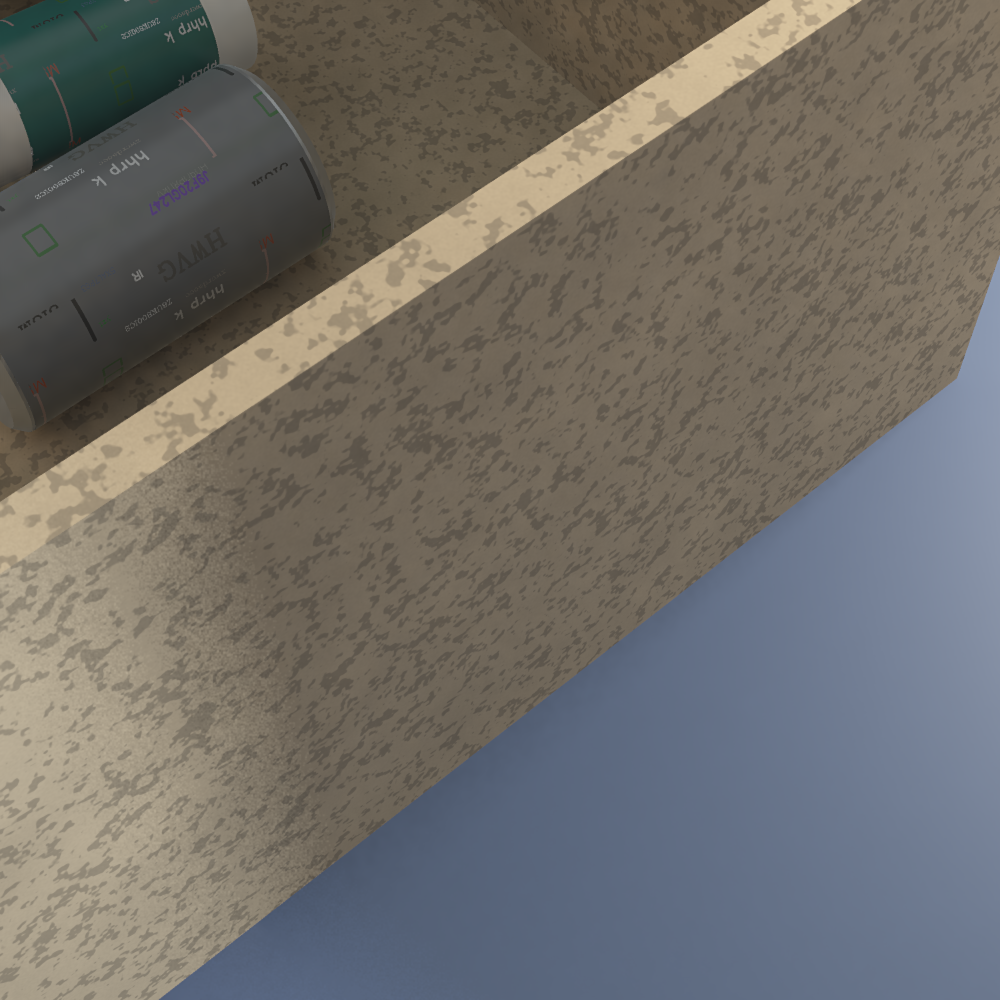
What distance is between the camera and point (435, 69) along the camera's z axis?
0.66 m

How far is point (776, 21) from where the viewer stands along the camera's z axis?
368 millimetres

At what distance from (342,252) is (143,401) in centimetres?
8.5

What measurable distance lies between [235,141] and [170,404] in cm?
25.3

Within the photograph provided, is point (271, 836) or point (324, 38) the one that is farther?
point (324, 38)

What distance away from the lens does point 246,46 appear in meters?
0.60

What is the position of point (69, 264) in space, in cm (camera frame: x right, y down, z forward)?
(-12.6, -6.9, 53.6)

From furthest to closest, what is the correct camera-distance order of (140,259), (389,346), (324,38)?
(324,38), (140,259), (389,346)

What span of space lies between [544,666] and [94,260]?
0.586 ft

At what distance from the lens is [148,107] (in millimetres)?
570

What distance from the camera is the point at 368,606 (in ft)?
1.34

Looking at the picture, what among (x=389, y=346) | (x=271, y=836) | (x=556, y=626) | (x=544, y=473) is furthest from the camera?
(x=556, y=626)

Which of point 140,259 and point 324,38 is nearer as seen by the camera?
point 140,259

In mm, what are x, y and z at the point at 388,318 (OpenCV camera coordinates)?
(-20, -33, 332)

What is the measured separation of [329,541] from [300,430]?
0.142 ft

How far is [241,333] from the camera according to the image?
0.60 meters

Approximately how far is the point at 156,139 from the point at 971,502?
27.3 centimetres

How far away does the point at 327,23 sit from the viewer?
670 millimetres

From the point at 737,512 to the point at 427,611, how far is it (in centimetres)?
13.5

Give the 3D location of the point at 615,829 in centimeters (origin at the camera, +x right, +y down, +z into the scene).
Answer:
(3.2, 9.2, 51.2)

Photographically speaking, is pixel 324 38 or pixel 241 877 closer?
pixel 241 877

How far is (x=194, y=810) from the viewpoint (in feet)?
1.38

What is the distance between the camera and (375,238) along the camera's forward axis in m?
0.62
